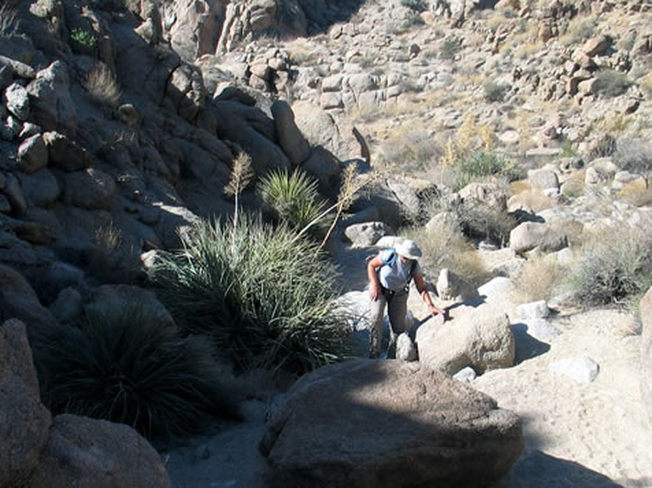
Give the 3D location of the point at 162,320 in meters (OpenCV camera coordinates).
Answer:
(-1.54, 0.72, 6.75)

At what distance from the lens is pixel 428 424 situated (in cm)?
516

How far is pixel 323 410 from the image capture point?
5.28m

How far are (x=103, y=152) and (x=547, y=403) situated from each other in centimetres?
758

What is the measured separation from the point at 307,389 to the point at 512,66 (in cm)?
2601

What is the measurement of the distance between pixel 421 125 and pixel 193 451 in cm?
2387

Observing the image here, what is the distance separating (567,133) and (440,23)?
15.1 meters

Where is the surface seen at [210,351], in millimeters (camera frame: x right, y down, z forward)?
(-1164, 1093, 7170)

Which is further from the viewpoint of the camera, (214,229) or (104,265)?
(214,229)

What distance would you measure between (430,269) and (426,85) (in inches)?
844

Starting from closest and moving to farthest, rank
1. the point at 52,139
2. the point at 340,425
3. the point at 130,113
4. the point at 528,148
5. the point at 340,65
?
the point at 340,425
the point at 52,139
the point at 130,113
the point at 528,148
the point at 340,65

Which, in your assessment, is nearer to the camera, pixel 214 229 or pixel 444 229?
pixel 214 229

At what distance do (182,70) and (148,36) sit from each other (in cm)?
116

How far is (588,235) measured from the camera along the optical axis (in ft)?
39.7

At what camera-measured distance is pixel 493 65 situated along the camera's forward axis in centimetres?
3002

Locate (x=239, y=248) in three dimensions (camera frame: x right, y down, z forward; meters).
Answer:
(-1.02, 0.06, 8.36)

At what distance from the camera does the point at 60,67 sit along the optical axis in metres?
10.9

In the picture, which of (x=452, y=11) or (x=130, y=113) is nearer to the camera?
(x=130, y=113)

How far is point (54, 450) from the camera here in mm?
3332

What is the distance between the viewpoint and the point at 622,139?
2054 cm

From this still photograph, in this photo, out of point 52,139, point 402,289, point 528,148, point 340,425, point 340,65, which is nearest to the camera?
point 340,425

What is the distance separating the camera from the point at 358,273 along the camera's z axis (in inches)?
469

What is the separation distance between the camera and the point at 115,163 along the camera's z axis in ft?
36.6
